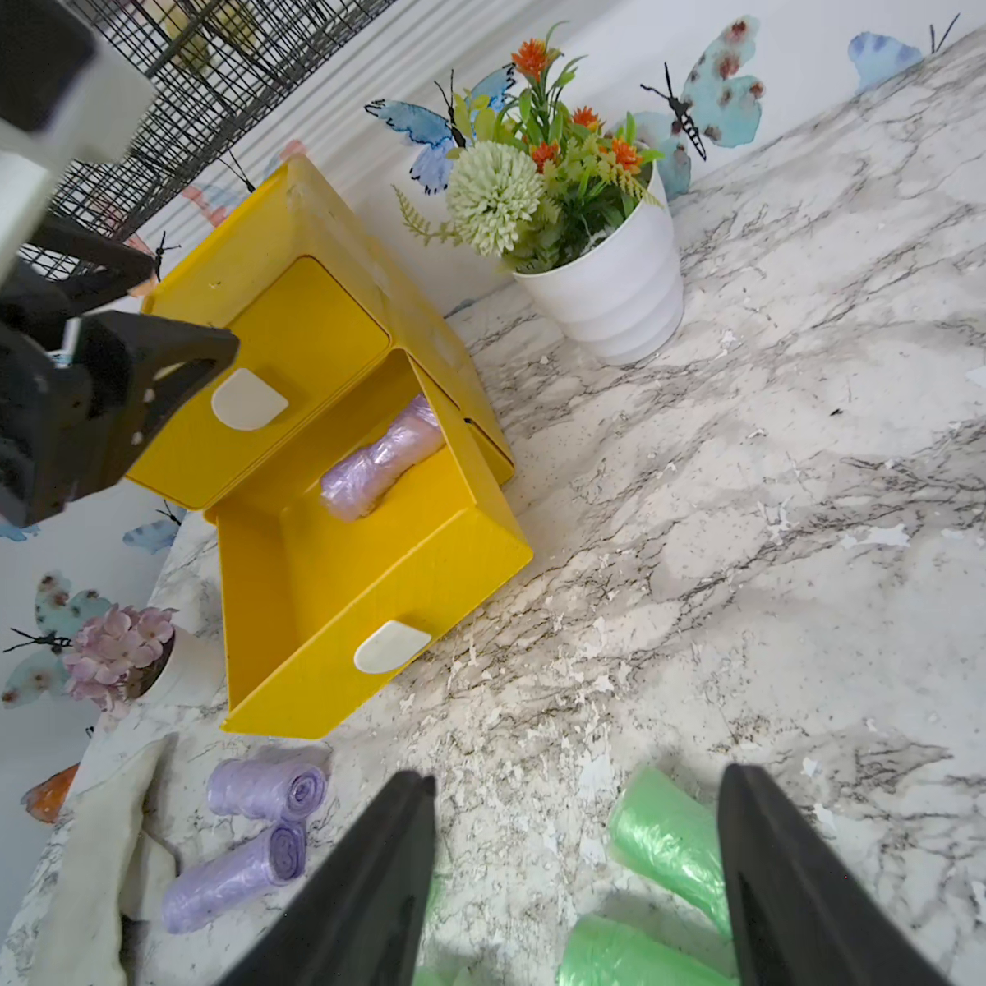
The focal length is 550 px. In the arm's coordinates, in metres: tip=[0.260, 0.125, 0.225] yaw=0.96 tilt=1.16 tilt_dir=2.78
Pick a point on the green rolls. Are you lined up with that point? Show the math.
Green rolls: at (673, 841)
Spot straight below the gripper: (806, 882)
Error right in the picture ≈ -0.050 m
Error up in the picture ≈ 0.014 m
Picture right, in the arm's axes = (cos(yaw), sin(yaw)) = (cos(0.96), sin(0.96)) = (0.574, 0.819)
Picture up, in the arm's axes = (-sin(yaw), cos(yaw)) = (-0.819, 0.574)
Move = error right × picture right + error up × picture up = -0.050 × (0.574, 0.819) + 0.014 × (-0.819, 0.574) = (-0.040, -0.033) m
New position = tip + move = (0.260, 0.125) + (-0.040, -0.033) = (0.220, 0.092) m
Length of the move = √((-0.040)² + (-0.033)²) = 0.052 m
Lined up (within 0.02 m)? 0.052 ≥ 0.02, so no
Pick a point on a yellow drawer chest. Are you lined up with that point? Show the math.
Yellow drawer chest: at (298, 222)
Spot straight below the gripper: (806, 882)
Error right in the picture ≈ -0.187 m
Error up in the picture ≈ 0.314 m
Picture right, in the arm's axes = (cos(yaw), sin(yaw)) = (cos(0.96), sin(0.96)) = (0.574, 0.819)
Picture up, in the arm's axes = (-sin(yaw), cos(yaw)) = (-0.819, 0.574)
Move = error right × picture right + error up × picture up = -0.187 × (0.574, 0.819) + 0.314 × (-0.819, 0.574) = (-0.365, 0.027) m
New position = tip + move = (0.260, 0.125) + (-0.365, 0.027) = (-0.105, 0.152) m
Length of the move = √((-0.365)² + 0.027²) = 0.366 m
Lined up (within 0.02 m)? 0.366 ≥ 0.02, so no
